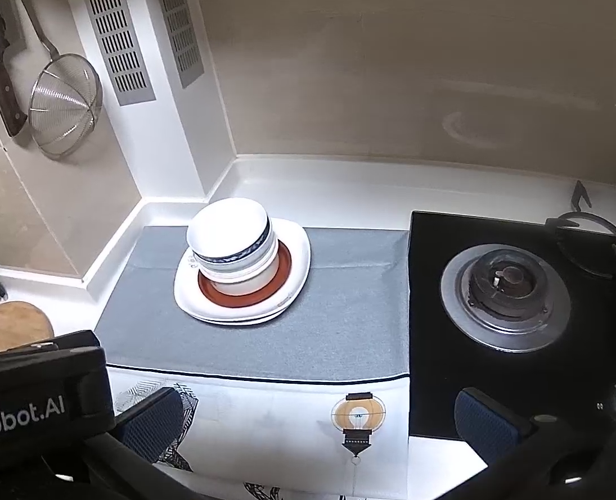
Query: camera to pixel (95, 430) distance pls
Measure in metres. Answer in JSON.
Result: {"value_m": 0.083}
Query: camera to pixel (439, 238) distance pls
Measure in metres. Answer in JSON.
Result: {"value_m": 0.667}
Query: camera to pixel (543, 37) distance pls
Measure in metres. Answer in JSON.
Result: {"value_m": 0.522}
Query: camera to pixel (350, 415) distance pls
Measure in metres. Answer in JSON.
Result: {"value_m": 0.468}
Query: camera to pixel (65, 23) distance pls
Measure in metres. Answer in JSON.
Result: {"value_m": 0.502}
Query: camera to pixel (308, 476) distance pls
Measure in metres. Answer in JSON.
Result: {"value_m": 0.418}
